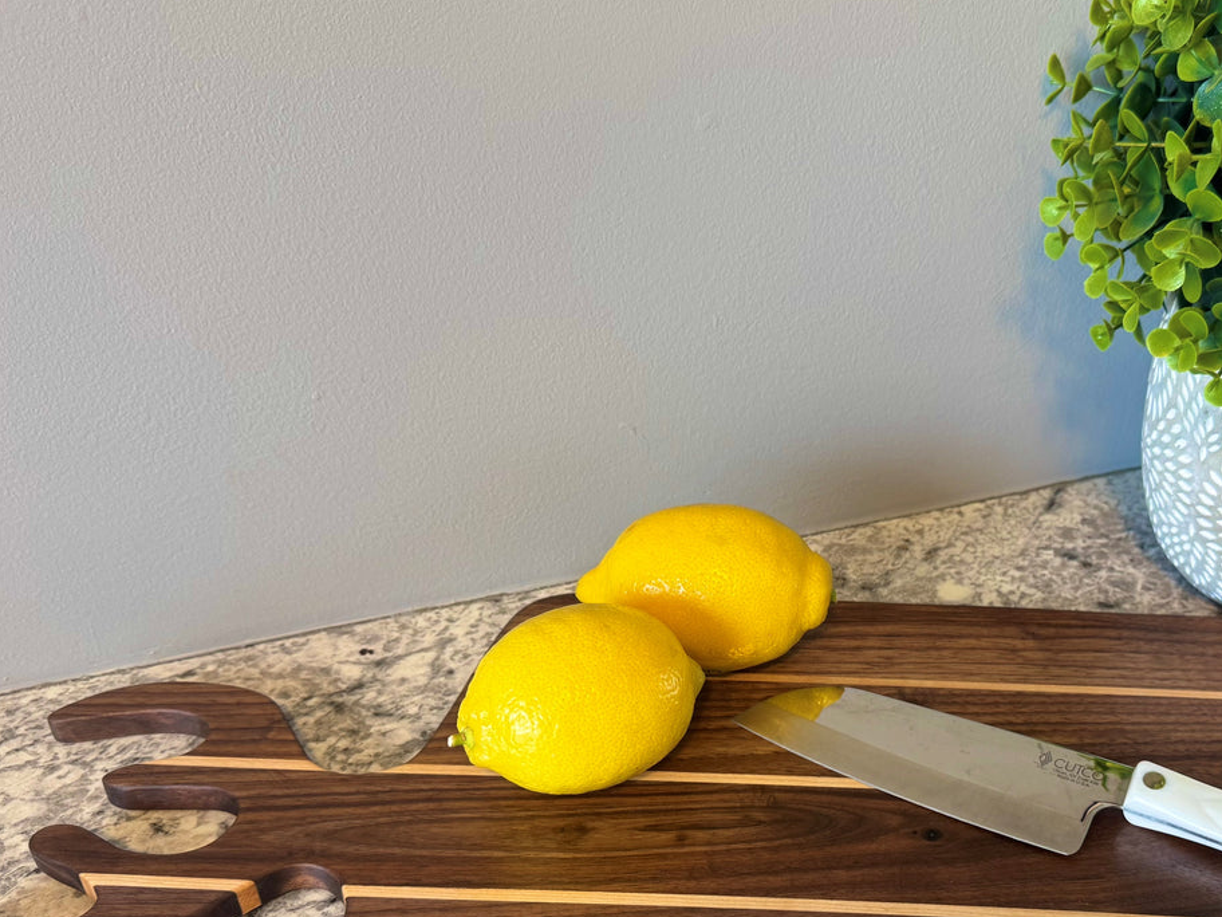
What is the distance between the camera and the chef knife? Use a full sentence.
The chef knife sits 18.5 in from the camera.

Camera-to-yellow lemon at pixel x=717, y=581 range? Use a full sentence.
The distance between the lens and the yellow lemon at pixel x=717, y=581 is 20.3 in.

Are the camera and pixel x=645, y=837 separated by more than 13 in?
yep

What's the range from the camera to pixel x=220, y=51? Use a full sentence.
The distance between the lens and pixel x=220, y=51 is 18.3 in.

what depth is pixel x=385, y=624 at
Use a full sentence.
Seen from the camera, pixel x=385, y=624 lies at a depth of 23.5 in.

